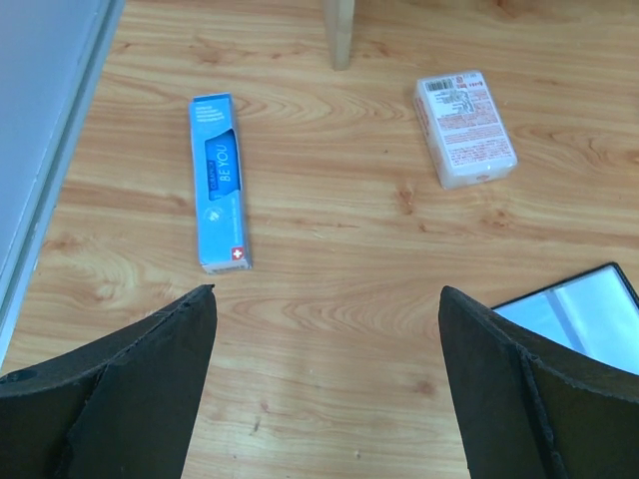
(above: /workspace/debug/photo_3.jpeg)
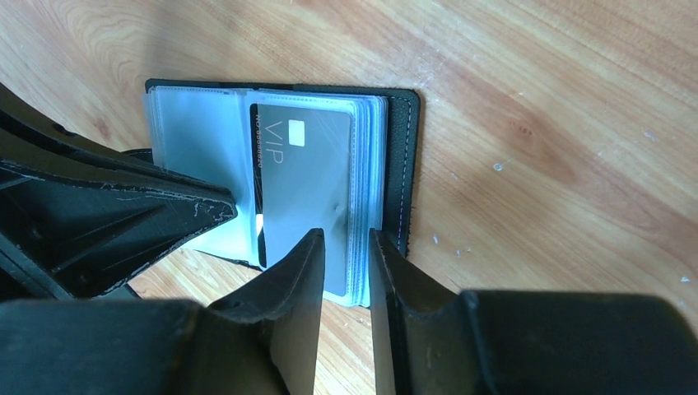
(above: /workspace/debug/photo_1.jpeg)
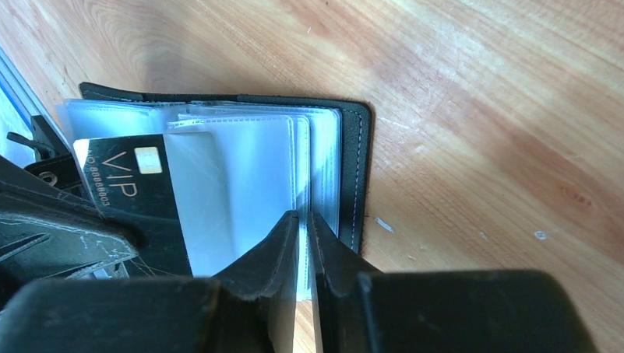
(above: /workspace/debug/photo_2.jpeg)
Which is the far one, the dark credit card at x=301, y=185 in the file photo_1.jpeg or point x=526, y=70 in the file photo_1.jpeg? Of the dark credit card at x=301, y=185 in the file photo_1.jpeg and point x=526, y=70 in the file photo_1.jpeg, the one farther from the camera is the dark credit card at x=301, y=185 in the file photo_1.jpeg.
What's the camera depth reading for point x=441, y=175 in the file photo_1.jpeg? The camera sees point x=441, y=175 in the file photo_1.jpeg at a depth of 5.6 inches.
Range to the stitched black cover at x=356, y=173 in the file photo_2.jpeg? The camera sees the stitched black cover at x=356, y=173 in the file photo_2.jpeg at a depth of 5.3 inches.
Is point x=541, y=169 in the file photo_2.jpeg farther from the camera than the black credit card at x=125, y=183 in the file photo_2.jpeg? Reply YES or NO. NO.
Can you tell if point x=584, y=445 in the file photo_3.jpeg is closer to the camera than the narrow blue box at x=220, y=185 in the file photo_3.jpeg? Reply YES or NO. YES.
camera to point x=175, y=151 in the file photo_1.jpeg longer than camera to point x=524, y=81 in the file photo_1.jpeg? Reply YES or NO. YES.
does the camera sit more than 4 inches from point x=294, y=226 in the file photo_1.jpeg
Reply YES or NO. YES.
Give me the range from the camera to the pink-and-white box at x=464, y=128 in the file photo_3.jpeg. The camera's distance to the pink-and-white box at x=464, y=128 in the file photo_3.jpeg comes out to 15.8 inches.
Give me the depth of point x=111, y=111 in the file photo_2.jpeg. The photo places point x=111, y=111 in the file photo_2.jpeg at a depth of 6.1 inches.
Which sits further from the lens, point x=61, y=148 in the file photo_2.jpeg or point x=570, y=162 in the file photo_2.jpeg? Comparing point x=61, y=148 in the file photo_2.jpeg and point x=570, y=162 in the file photo_2.jpeg, the more distant object is point x=61, y=148 in the file photo_2.jpeg.
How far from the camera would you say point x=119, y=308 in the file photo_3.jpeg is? The range from the camera to point x=119, y=308 in the file photo_3.jpeg is 14.5 inches.
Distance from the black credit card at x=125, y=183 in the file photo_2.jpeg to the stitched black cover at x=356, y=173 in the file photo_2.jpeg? The direct distance between the stitched black cover at x=356, y=173 in the file photo_2.jpeg and the black credit card at x=125, y=183 in the file photo_2.jpeg works out to 3.7 inches.
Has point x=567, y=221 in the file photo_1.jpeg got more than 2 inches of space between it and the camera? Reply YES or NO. YES.
